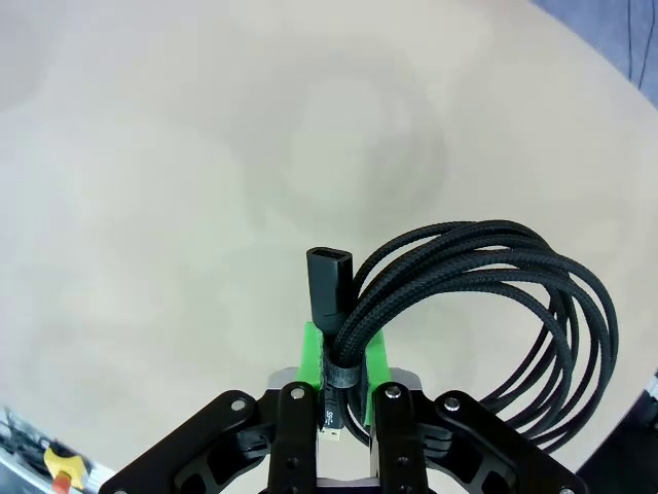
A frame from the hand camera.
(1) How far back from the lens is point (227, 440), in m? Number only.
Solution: 0.090
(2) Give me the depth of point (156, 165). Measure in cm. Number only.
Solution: 23.7
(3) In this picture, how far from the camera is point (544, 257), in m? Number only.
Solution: 0.116
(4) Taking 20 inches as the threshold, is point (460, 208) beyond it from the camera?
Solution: no
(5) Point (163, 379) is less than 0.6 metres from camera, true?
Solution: yes
